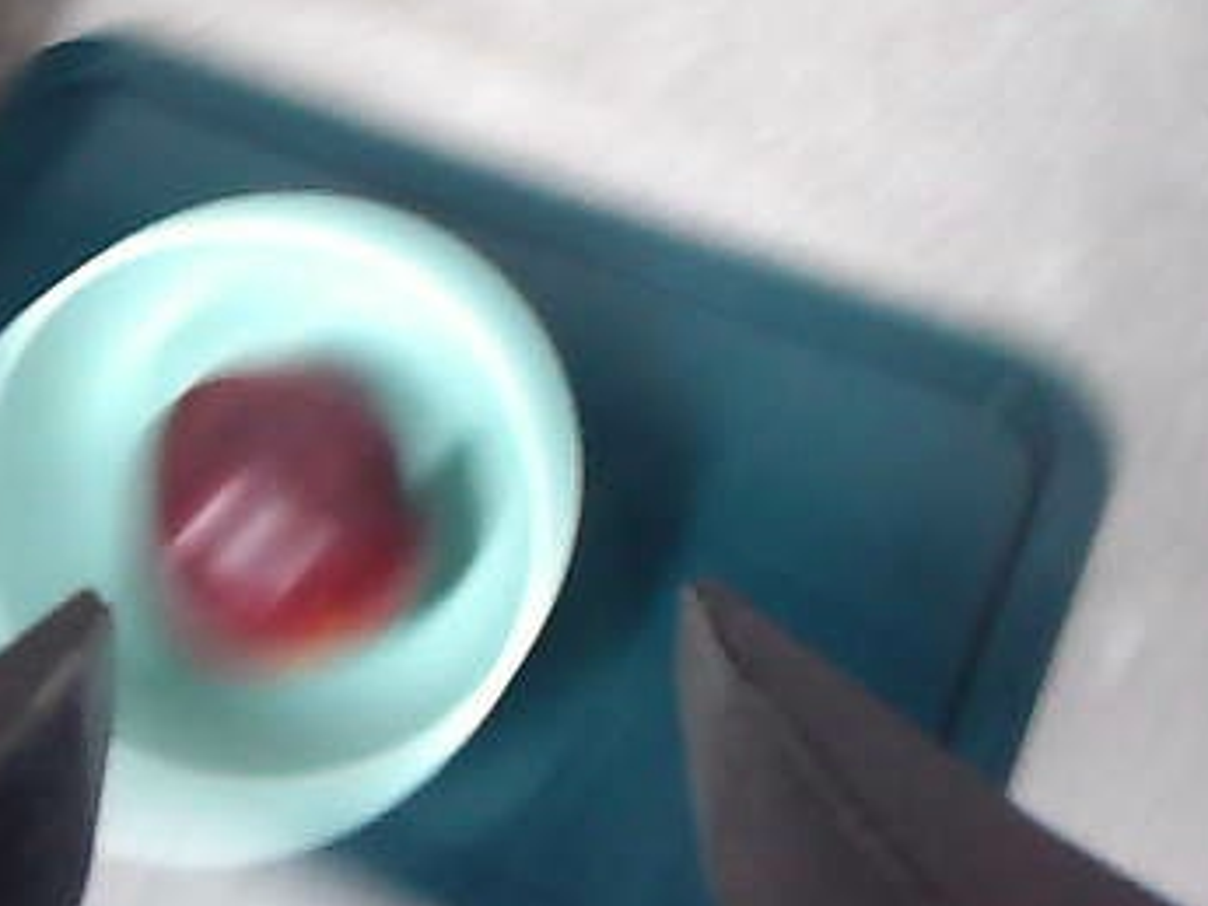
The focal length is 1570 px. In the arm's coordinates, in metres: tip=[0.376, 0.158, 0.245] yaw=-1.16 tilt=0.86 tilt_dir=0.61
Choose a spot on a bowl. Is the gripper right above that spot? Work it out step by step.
Bowl: pixel (232, 771)
Where the gripper would land: (622, 888)
Error right in the image ≈ -0.066 m
Error up in the image ≈ 0.017 m
Image right, in the arm's axes = (cos(yaw), sin(yaw)) = (cos(-1.16), sin(-1.16)) = (0.399, -0.917)
Image up, in the arm's axes = (-sin(yaw), cos(yaw)) = (0.917, 0.399)
Move = error right × image right + error up × image up = -0.066 × (0.399, -0.917) + 0.017 × (0.917, 0.399) = (-0.011, 0.067) m
New position = tip + move = (0.376, 0.158) + (-0.011, 0.067) = (0.365, 0.225) m
Distance to move = √((-0.011)² + 0.067²) = 0.068 m
Lined up (within 0.02 m)? 0.068 ≥ 0.02, so no
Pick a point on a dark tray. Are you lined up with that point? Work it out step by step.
Dark tray: pixel (870, 466)
Where the gripper would land: (622, 888)
Error right in the image ≈ 0.056 m
Error up in the image ≈ 0.080 m
Image right, in the arm's axes = (cos(yaw), sin(yaw)) = (cos(-1.16), sin(-1.16)) = (0.399, -0.917)
Image up, in the arm's axes = (-sin(yaw), cos(yaw)) = (0.917, 0.399)
Move = error right × image right + error up × image up = 0.056 × (0.399, -0.917) + 0.080 × (0.917, 0.399) = (0.096, -0.019) m
New position = tip + move = (0.376, 0.158) + (0.096, -0.019) = (0.472, 0.139) m
Distance to move = √(0.096² + (-0.019)²) = 0.098 m
Lined up (within 0.02 m)? 0.098 ≥ 0.02, so no
